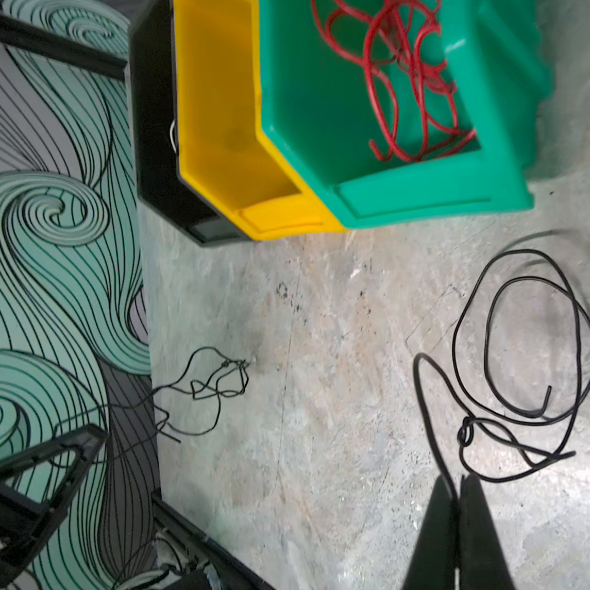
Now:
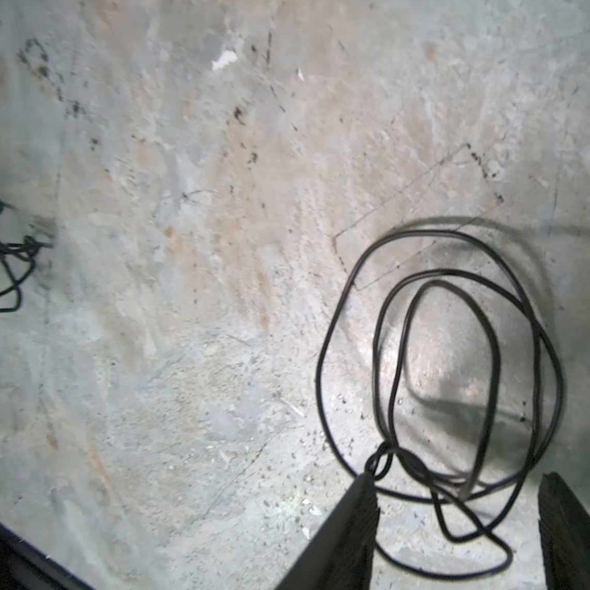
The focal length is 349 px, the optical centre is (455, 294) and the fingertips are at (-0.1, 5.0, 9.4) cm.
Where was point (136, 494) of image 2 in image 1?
[326, 524]
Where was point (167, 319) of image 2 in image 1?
[338, 404]
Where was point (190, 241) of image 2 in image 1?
[346, 359]
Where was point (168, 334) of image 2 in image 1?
[338, 412]
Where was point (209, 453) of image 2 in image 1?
[362, 483]
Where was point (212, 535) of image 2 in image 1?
[366, 543]
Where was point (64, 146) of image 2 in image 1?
[292, 326]
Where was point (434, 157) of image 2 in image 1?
[439, 293]
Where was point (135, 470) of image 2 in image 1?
[325, 506]
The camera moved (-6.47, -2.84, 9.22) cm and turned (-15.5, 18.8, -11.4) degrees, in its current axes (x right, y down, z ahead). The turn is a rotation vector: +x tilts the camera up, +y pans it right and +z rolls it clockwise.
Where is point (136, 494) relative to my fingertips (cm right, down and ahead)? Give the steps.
Same point in image 1: (326, 524)
Lens distortion: small, but non-square pixels can throw off triangulation
Depth by eye ≈ 18.4 cm
Right of the camera ≈ -16.9 cm
Down from the camera ≈ 10.0 cm
Offset = (right, down, depth) − fingertips = (-16.9, 10.0, 18.4) − (-0.1, 5.0, 9.4) = (-16.8, 5.0, 9.0) cm
Is that point where the fingertips would close? no
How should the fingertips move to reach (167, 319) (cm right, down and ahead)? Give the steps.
Same point in image 1: (338, 404)
Lens distortion: small, but non-square pixels can throw off triangulation
Depth by eye ≈ 15.0 cm
Right of the camera = (x − centre x) × depth ÷ focal length = (167 − 455) × 15.0 ÷ 349 = -12.4 cm
Down from the camera = (y − centre y) × depth ÷ focal length = (319 − 294) × 15.0 ÷ 349 = 1.1 cm
Offset = (right, down, depth) − fingertips = (-12.4, 1.1, 15.0) − (-0.1, 5.0, 9.4) = (-12.3, -3.9, 5.6) cm
Is that point where the fingertips would close? no
